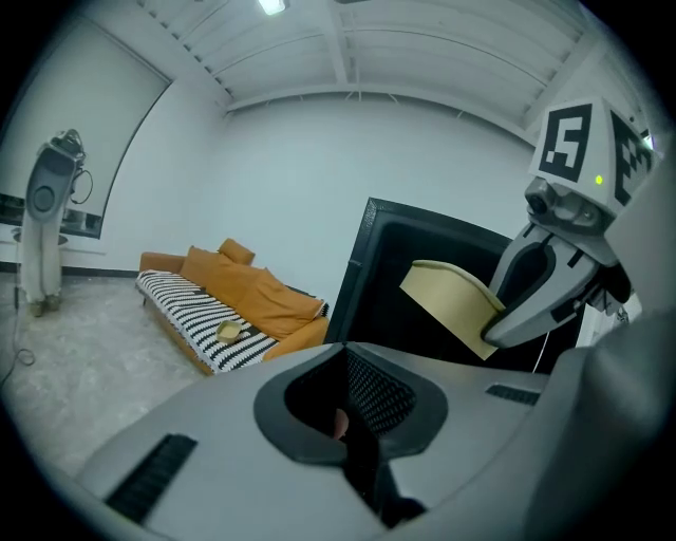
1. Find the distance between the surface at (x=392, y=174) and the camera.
112.7 cm or so.
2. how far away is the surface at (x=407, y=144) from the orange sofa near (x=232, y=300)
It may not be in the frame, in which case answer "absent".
Approximately 191.7 cm.
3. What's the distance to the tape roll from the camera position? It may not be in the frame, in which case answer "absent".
absent
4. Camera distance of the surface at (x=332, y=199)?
The surface at (x=332, y=199) sits about 120.6 cm away.
